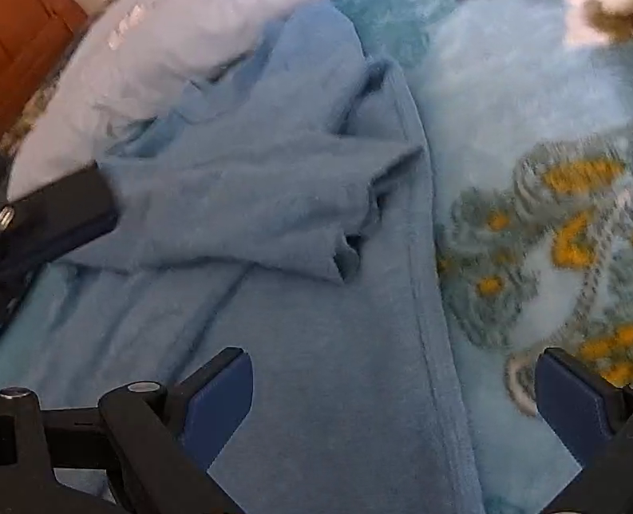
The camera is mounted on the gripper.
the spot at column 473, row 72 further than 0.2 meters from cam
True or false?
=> true
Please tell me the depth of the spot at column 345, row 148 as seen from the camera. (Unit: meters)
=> 0.271 meters
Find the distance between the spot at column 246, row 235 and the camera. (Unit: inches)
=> 11.3 inches
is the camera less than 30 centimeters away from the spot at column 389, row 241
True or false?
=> true
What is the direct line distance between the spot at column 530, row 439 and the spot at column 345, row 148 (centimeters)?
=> 16.3 centimeters
